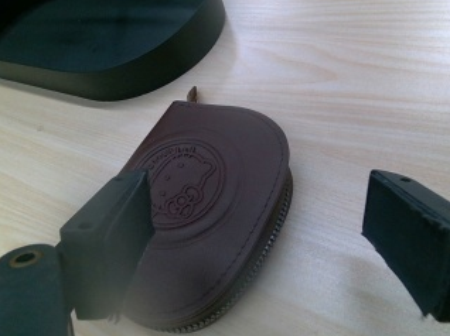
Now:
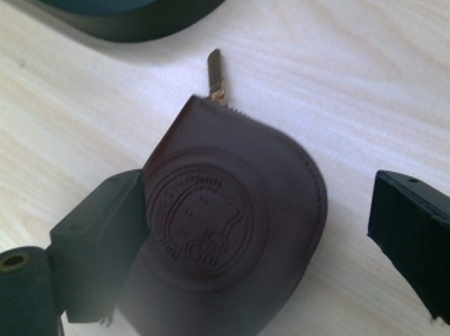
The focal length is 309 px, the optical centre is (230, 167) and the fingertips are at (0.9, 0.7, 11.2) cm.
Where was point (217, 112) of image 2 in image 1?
[193, 107]
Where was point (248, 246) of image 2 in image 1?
[222, 191]
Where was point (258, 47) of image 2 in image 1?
[225, 82]
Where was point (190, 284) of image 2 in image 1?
[168, 235]
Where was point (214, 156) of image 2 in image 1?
[190, 132]
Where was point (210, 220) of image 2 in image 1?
[186, 179]
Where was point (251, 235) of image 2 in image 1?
[224, 182]
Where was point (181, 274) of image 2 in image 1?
[161, 228]
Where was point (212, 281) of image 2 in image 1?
[190, 228]
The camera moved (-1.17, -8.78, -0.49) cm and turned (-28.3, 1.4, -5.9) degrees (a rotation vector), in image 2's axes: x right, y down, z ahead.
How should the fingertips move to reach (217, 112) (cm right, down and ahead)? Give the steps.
Match in image 1: (193, 107)
Lens distortion: small
Corrected for the turn = (193, 107) rotated by (28.3, -1.4, 5.9) degrees = (192, -92)
Parallax in y = -92 - 112 = -204 px
Pixels from centre = -92 - 167 = -259 px
Depth = (focal length × move down - pixels from centre × move ahead) / parallax = (309 × (-8.78) - (-259) × (-0.49)) / (-204) = (-2713.02 - 126.91) / (-204) = -2839.93 / (-204) = 13.9 cm
Right of the camera = (x - centre x) × depth / focal length = (217 - 230) × 13.9 / 309 = -0.6 cm
Down from the camera = (y - centre y) × depth / focal length = (112 - 167) × 13.9 / 309 = -2.5 cm
Offset = (right, down, depth) - fingertips = (-0.6, -2.5, 13.9) - (0.9, 0.7, 11.2) = (-1.5, -3.2, 2.7) cm
Would the fingertips close on that exact spot? no
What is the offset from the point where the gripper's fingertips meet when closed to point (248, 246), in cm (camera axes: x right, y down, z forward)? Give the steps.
Match in image 1: (222, 191)
Lens distortion: small
Corrected for the turn = (222, 191) rotated by (28.3, -1.4, 5.9) degrees = (219, 29)
Parallax in y = 29 - 246 = -217 px
Pixels from centre = 29 - 167 = -138 px
Depth = (focal length × move down - pixels from centre × move ahead) / parallax = (309 × (-8.78) - (-138) × (-0.49)) / (-217) = (-2713.02 - 67.62) / (-217) = -2780.64 / (-217) = 12.8 cm
Right of the camera = (x - centre x) × depth / focal length = (248 - 230) × 12.8 / 309 = 0.7 cm
Down from the camera = (y - centre y) × depth / focal length = (246 - 167) × 12.8 / 309 = 3.3 cm
Offset = (right, down, depth) - fingertips = (0.7, 3.3, 12.8) - (0.9, 0.7, 11.2) = (-0.2, 2.6, 1.6) cm
Would the fingertips close on that exact spot? no
